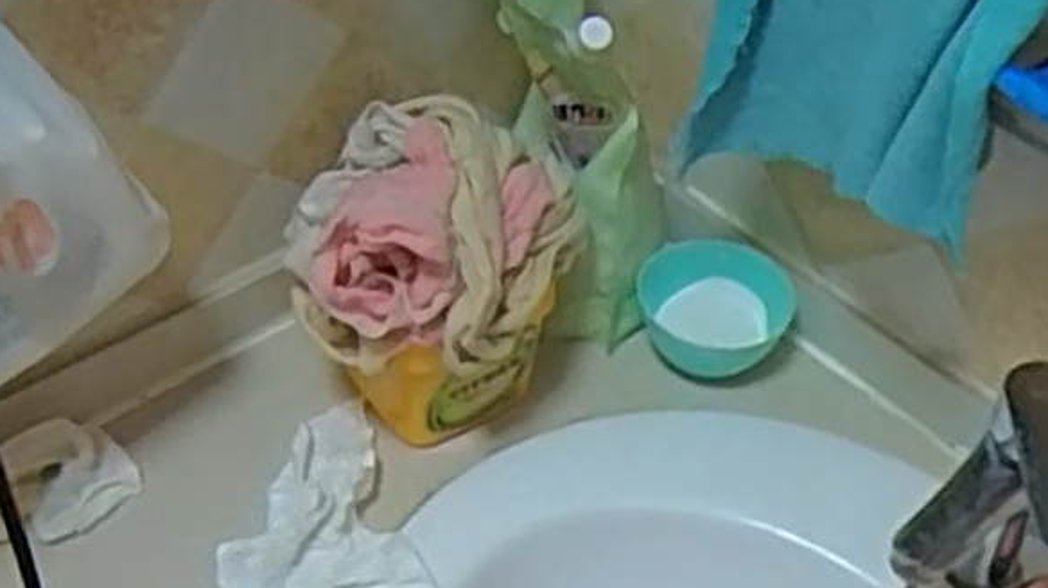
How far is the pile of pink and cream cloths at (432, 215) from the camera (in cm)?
78.8
